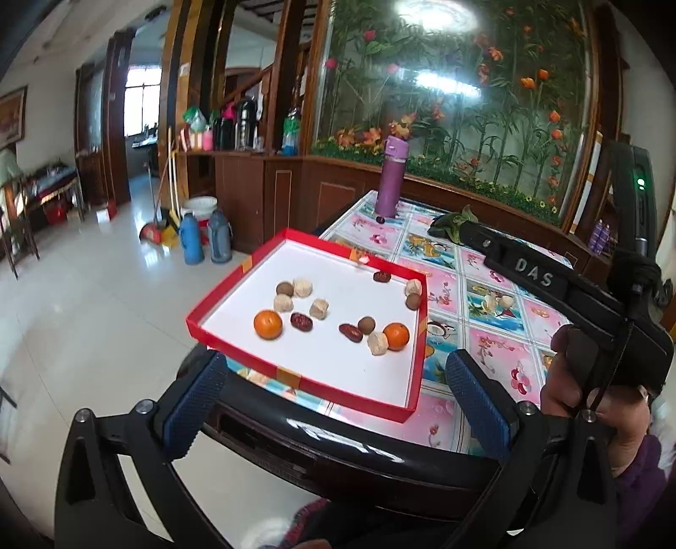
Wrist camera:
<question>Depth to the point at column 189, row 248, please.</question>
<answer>1.55 meters</answer>
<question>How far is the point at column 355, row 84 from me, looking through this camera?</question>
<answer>1.22 meters</answer>
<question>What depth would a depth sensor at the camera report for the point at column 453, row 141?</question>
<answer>1.25 meters</answer>
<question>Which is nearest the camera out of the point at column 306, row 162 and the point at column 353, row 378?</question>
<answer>the point at column 353, row 378</answer>
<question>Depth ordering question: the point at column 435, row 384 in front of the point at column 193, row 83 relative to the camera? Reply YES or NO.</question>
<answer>YES</answer>
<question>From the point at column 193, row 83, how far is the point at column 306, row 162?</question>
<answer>1.18 meters</answer>
